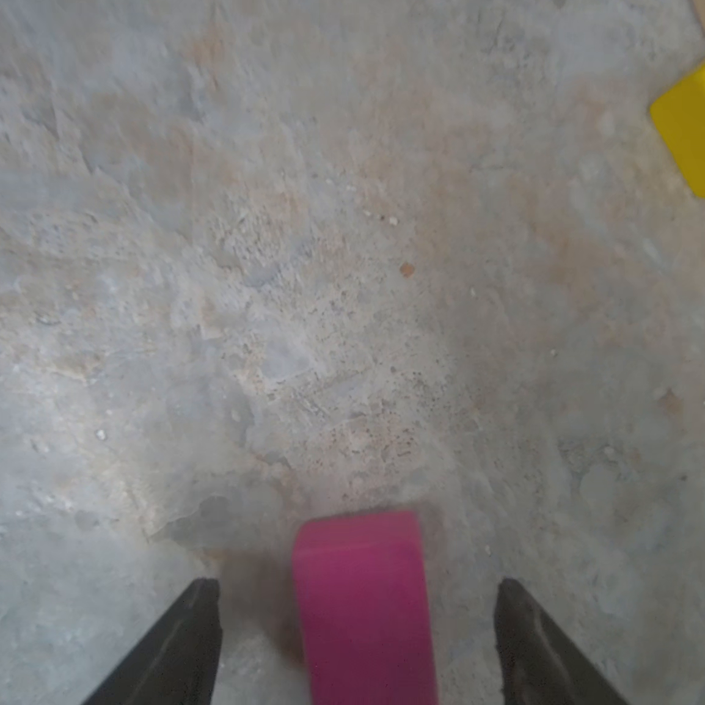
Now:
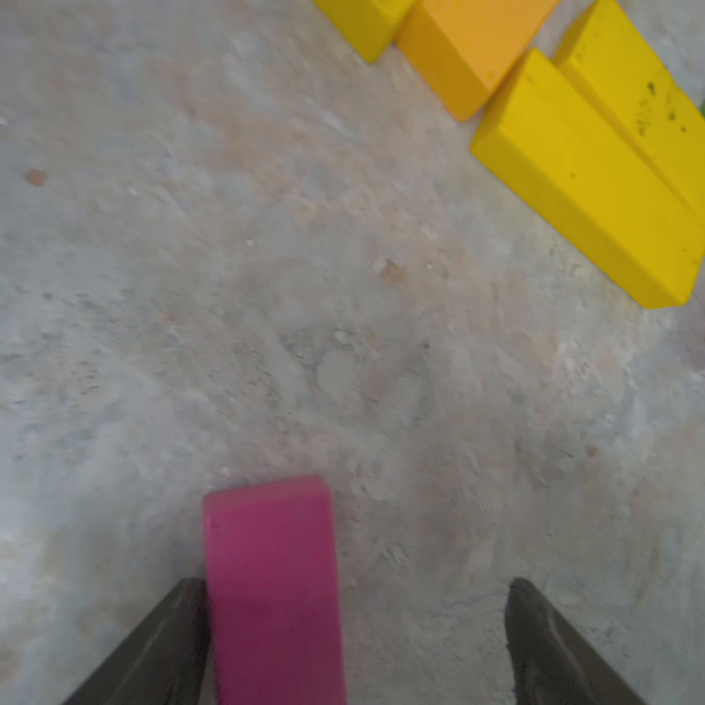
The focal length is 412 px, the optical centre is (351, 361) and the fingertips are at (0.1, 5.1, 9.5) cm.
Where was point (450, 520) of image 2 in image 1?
[667, 651]
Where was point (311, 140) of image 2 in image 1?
[627, 265]
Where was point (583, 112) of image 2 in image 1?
out of view
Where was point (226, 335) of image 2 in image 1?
[515, 430]
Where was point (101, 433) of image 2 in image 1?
[405, 491]
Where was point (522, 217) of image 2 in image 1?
out of view
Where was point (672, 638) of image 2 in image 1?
out of view
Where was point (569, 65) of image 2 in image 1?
out of view
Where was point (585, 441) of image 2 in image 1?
out of view
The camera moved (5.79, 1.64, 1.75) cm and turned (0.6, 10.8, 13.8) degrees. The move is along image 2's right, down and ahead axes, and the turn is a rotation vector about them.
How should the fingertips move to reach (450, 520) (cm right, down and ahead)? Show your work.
Match in image 1: (667, 651)
Lens distortion: small
Corrected for the turn = (667, 651) rotated by (-0.6, -10.8, -13.8) degrees = (611, 555)
Disparity in x = 611 - 450 = 161 px
Pixels from centre = 611 - 351 = 260 px
Depth = (focal length * move right - pixels from centre * move ahead) / disparity = (412 * 5.79 - 260 * 1.75) / 161 = (2385.48 - 455) / 161 = 1930.48 / 161 = 12.0 cm
Right of the camera: about 2.9 cm
Down from the camera: about 4.3 cm
From the fingertips = (right, down, depth) - fingertips = (2.9, 4.3, 12.0) - (0.1, 5.1, 9.5) = (2.8, -0.8, 2.5) cm
Between the fingers? no
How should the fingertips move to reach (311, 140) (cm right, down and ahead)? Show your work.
Match in image 1: (627, 265)
Lens distortion: small
Corrected for the turn = (627, 265) rotated by (-0.6, -10.8, -13.8) degrees = (500, 230)
Disparity in x = 500 - 311 = 189 px
Pixels from centre = 500 - 351 = 149 px
Depth = (focal length * move right - pixels from centre * move ahead) / disparity = (412 * 5.79 - 149 * 1.75) / 189 = (2385.48 - 260.75) / 189 = 2124.73 / 189 = 11.2 cm
Right of the camera: about -1.1 cm
Down from the camera: about -5.6 cm
From the fingertips = (right, down, depth) - fingertips = (-1.1, -5.6, 11.2) - (0.1, 5.1, 9.5) = (-1.2, -10.7, 1.7) cm
Between the fingers? no
